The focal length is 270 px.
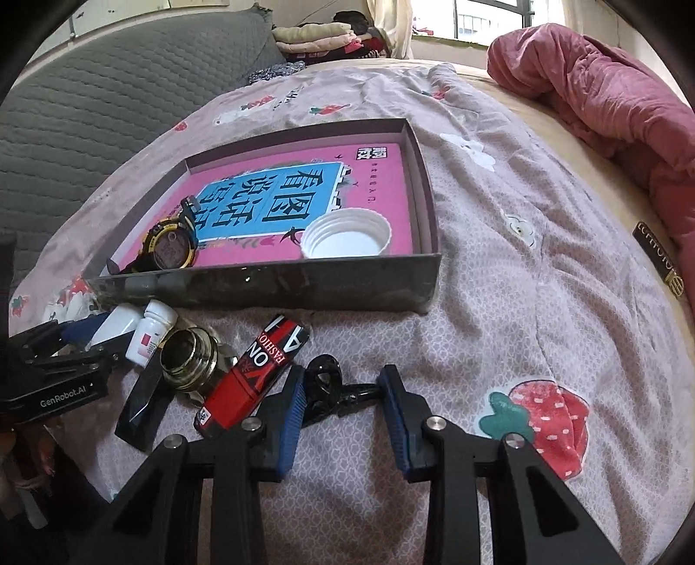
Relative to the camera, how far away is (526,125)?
333 millimetres

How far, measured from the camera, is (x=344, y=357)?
0.130 meters

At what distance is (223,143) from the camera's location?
1.193 feet

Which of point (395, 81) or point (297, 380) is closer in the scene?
point (297, 380)

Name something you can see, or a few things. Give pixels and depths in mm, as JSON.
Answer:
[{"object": "shallow grey box", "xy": [278, 287], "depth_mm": 133}, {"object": "gold jar", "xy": [187, 357], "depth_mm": 114}, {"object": "strawberry-print sheet", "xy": [521, 304], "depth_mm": 124}, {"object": "black clip", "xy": [326, 387], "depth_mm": 112}, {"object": "black flat bar", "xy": [141, 404], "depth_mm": 110}, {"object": "white pill bottle", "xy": [150, 333], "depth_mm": 143}]

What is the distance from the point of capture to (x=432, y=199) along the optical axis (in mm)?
132

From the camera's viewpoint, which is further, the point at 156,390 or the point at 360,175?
the point at 360,175

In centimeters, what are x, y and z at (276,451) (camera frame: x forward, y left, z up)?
(6.6, 1.9, -4.2)

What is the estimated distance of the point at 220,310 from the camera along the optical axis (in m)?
0.155

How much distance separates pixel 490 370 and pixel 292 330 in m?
0.099

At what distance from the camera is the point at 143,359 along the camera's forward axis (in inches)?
5.25

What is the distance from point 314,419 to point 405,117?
1.326 ft

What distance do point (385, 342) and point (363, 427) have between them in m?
0.042

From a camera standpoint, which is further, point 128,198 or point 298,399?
point 128,198

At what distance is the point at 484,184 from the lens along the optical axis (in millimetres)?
193

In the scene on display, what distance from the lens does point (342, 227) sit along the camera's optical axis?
0.509 feet

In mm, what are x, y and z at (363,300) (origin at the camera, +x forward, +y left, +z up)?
(134, -9, 2)
